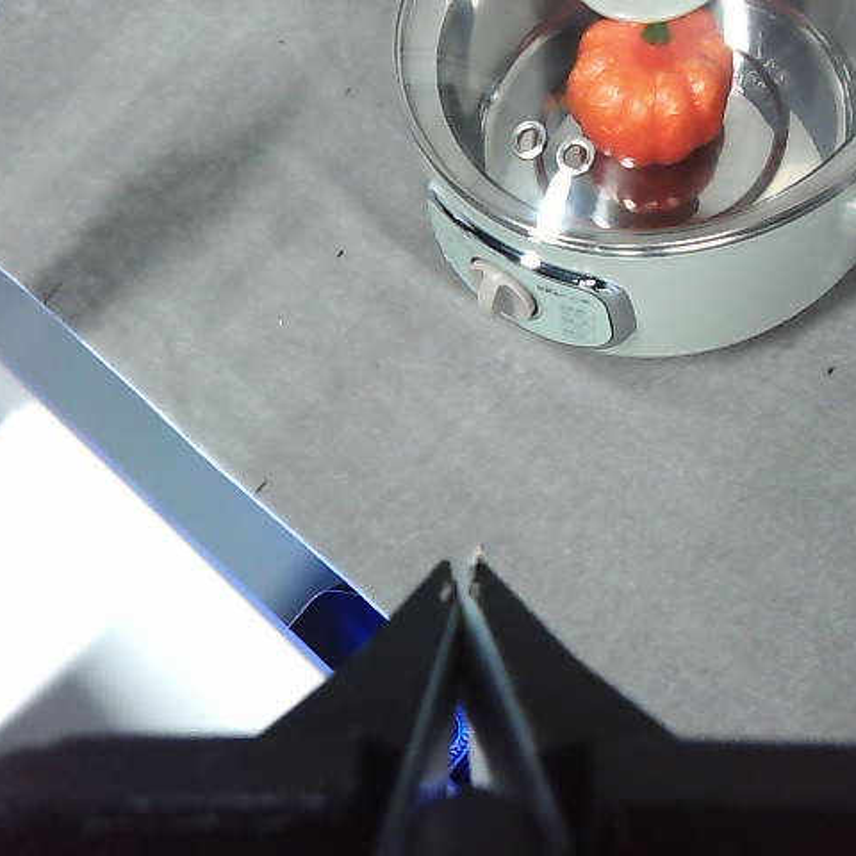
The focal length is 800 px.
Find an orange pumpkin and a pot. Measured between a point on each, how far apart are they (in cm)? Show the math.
Orange pumpkin: pixel (648, 91), depth ≈ 38.7 cm
Pot: pixel (680, 268), depth ≈ 33.8 cm
Difference across the image ≈ 9.4 cm
Depth difference = 38.7 - 33.8 = 4.9 cm
Total distance = √(difference across the image² + depth difference²) = √(9.4² + 4.9²) = 10.6 cm
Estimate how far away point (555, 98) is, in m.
0.483
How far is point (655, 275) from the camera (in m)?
0.343
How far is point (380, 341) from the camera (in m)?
0.498
